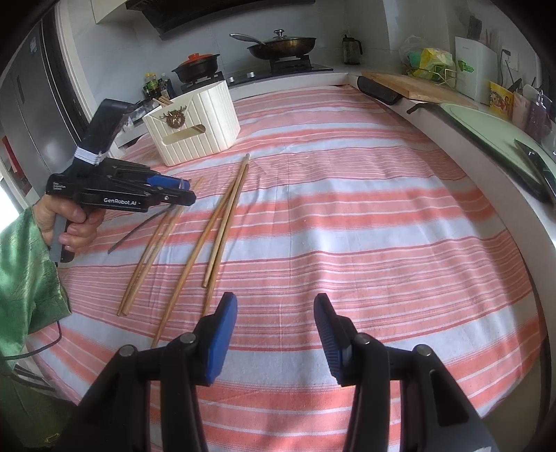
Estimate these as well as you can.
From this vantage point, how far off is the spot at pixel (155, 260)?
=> approximately 224 millimetres
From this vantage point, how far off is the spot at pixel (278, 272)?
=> approximately 185 millimetres
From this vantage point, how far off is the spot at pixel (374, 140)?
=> approximately 299 millimetres
